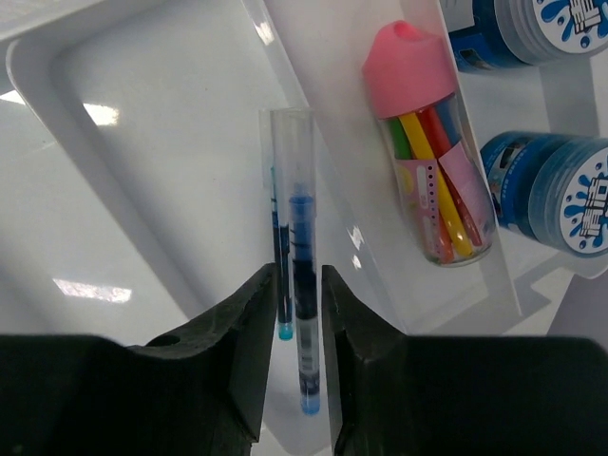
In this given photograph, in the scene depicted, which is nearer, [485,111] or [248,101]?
[248,101]

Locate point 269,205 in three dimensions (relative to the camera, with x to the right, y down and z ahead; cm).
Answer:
(-2.5, -1.1, 21.7)

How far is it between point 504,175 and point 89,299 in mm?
250

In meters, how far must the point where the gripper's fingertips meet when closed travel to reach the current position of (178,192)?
0.093

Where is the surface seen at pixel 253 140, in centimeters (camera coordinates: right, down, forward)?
(-3.2, -4.7, 20.4)

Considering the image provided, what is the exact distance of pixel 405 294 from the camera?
26.2 cm

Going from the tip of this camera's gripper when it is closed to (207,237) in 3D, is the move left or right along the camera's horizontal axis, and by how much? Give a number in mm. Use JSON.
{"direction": "left", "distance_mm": 54}

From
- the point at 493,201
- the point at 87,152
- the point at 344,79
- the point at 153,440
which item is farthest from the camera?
the point at 493,201

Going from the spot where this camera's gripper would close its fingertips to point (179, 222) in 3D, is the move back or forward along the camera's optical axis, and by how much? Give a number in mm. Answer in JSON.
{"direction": "forward", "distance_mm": 57}

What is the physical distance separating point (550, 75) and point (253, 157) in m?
0.199

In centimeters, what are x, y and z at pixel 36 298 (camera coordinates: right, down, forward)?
(-14.9, 4.0, 19.9)

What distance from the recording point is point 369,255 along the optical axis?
245mm

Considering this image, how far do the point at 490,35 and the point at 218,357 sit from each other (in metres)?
0.187

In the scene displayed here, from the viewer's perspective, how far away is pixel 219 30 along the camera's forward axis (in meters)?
0.183

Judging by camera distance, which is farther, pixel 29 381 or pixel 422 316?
pixel 422 316

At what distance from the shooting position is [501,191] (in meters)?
0.221

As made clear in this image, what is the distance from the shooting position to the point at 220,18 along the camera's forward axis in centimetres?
18.2

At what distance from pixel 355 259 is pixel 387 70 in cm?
11.6

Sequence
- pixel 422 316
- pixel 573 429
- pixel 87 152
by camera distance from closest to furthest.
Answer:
pixel 573 429
pixel 87 152
pixel 422 316

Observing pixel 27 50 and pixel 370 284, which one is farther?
pixel 370 284

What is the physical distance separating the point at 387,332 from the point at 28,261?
0.199m

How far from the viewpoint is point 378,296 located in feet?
0.844

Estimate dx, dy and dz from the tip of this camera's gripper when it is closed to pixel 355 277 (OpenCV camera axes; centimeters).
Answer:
(3.5, 1.6, 9.9)

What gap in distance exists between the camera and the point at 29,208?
18.5 centimetres

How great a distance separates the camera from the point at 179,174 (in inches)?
7.83

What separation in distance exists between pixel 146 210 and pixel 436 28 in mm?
178

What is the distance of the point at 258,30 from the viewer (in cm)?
18.8
